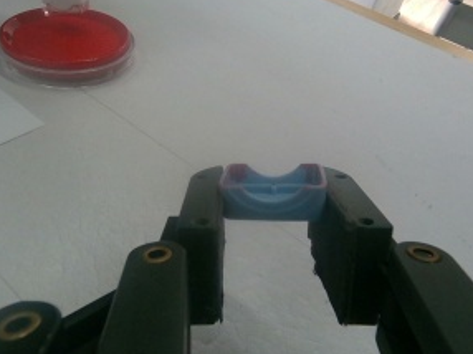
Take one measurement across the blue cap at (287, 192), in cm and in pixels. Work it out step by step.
Real span: about 2.2 cm
Opposite edges: (222, 192), (324, 192)
Span in the image = 324 - 222 = 102 px
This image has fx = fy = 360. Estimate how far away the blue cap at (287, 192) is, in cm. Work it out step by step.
Distance = focal length * real span / span in the image = 360 * 2.2 / 102 = 7.8 cm
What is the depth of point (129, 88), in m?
0.22
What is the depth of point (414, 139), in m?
0.23
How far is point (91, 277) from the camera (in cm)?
13.3
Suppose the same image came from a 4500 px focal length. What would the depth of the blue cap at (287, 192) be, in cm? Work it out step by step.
Distance = focal length * real span / span in the image = 4500 * 2.2 / 102 = 97.1 cm
